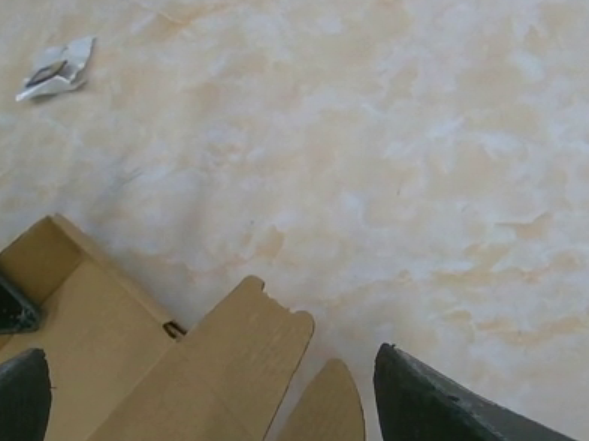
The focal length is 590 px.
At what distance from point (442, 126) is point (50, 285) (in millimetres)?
254

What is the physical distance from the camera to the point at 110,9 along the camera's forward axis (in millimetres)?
472

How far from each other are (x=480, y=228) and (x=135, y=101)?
24.8 centimetres

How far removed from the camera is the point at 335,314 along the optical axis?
32.3 centimetres

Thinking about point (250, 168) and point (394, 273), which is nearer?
point (394, 273)

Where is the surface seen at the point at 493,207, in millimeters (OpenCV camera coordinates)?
(108, -6, 338)

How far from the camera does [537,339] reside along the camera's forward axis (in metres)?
0.301

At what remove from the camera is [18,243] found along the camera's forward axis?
0.314 m

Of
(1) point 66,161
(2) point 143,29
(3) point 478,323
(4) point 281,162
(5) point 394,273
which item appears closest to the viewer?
(3) point 478,323

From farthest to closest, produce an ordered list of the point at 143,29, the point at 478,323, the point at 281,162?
1. the point at 143,29
2. the point at 281,162
3. the point at 478,323

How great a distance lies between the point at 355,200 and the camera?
1.163 ft

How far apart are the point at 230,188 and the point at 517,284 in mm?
174

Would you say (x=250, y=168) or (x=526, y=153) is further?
(x=250, y=168)

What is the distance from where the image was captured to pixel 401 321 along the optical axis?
0.316 m

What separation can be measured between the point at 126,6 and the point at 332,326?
311mm

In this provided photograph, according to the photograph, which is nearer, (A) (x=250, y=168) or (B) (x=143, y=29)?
(A) (x=250, y=168)

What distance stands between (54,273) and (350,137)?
19.9 cm

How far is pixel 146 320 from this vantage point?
1.087 ft

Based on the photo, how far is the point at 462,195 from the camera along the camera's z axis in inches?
13.57

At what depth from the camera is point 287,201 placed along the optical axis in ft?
1.186

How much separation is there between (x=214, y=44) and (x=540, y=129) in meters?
0.225

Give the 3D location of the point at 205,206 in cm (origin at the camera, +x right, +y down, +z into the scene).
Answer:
(-5.7, -0.9, 37.0)

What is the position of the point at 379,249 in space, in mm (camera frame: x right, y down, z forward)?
(47, 17, 338)
